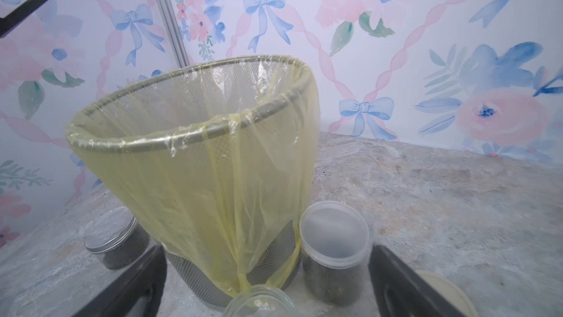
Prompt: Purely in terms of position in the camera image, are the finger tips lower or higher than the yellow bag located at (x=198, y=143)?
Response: Lower.

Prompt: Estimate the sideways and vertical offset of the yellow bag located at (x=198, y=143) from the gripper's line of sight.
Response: 2.1 in left / 0.7 in up.

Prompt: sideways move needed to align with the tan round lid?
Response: 8.9 in right.

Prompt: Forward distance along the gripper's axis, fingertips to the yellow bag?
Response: Approximately 2.6 in.

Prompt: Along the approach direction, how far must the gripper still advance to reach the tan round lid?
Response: Approximately 4.0 in.

